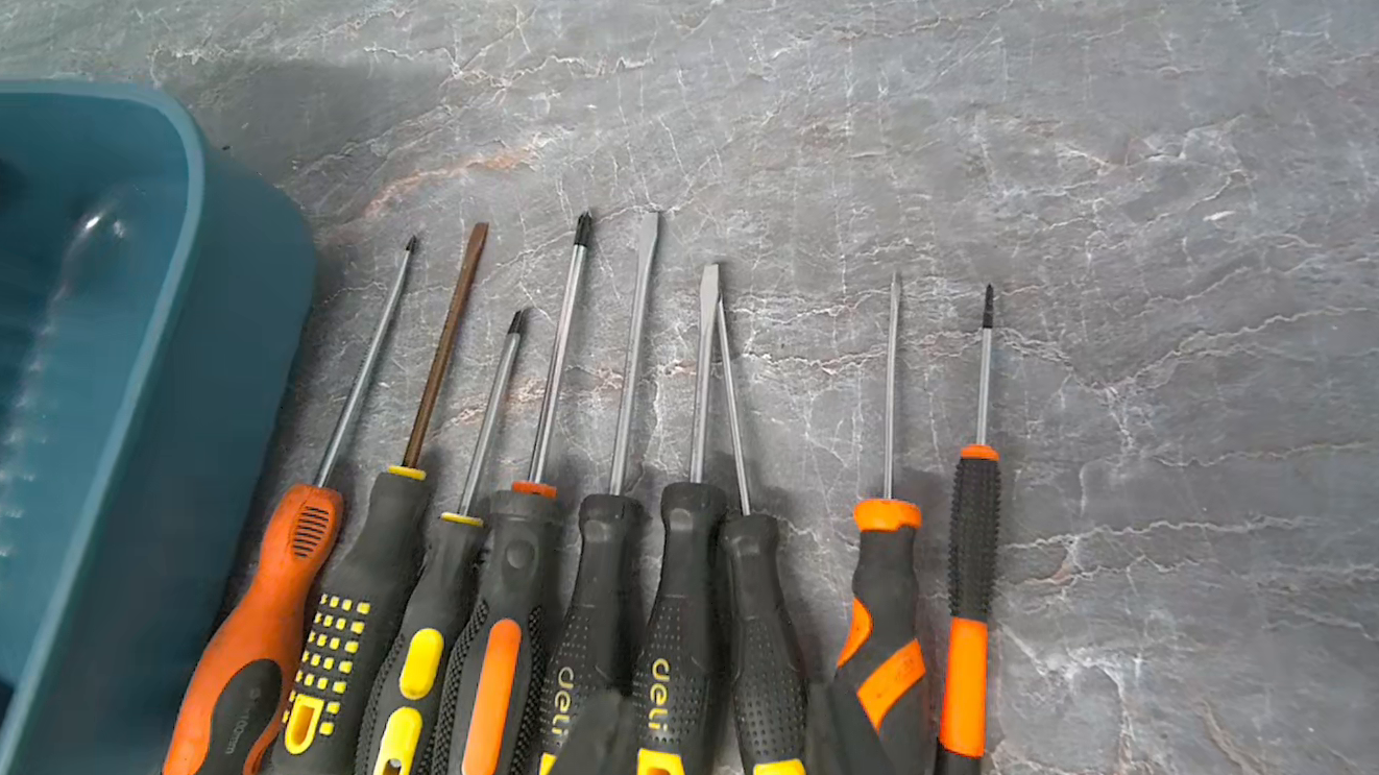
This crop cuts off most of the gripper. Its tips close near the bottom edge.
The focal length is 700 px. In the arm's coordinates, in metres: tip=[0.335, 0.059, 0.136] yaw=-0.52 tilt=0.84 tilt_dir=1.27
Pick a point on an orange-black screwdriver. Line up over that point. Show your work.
Orange-black screwdriver: pixel (975, 490)
Where the gripper would land: (810, 686)
Error right in the picture ≈ 0.050 m
Error up in the picture ≈ 0.050 m
Picture right, in the arm's axes = (cos(yaw), sin(yaw)) = (cos(-0.52), sin(-0.52)) = (0.868, -0.497)
Picture up, in the arm's axes = (-sin(yaw), cos(yaw)) = (0.497, 0.868)
Move = error right · picture right + error up · picture up = 0.050 · (0.868, -0.497) + 0.050 · (0.497, 0.868) = (0.068, 0.019) m
Target = tip + move = (0.335, 0.059) + (0.068, 0.019) = (0.403, 0.078) m
Distance to move = √(0.068² + 0.019²) = 0.071 m
Lined up before the move (within 0.02 m)? 0.071 ≥ 0.02, so no
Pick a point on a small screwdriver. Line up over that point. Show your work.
Small screwdriver: pixel (586, 669)
Where the gripper would land: (810, 686)
Error right in the picture ≈ -0.064 m
Error up in the picture ≈ 0.004 m
Picture right, in the arm's axes = (cos(yaw), sin(yaw)) = (cos(-0.52), sin(-0.52)) = (0.868, -0.497)
Picture up, in the arm's axes = (-sin(yaw), cos(yaw)) = (0.497, 0.868)
Move = error right · picture right + error up · picture up = -0.064 · (0.868, -0.497) + 0.004 · (0.497, 0.868) = (-0.054, 0.035) m
Target = tip + move = (0.335, 0.059) + (-0.054, 0.035) = (0.281, 0.094) m
Distance to move = √((-0.054)² + 0.035²) = 0.064 m
Lined up before the move (within 0.02 m)? 0.064 ≥ 0.02, so no
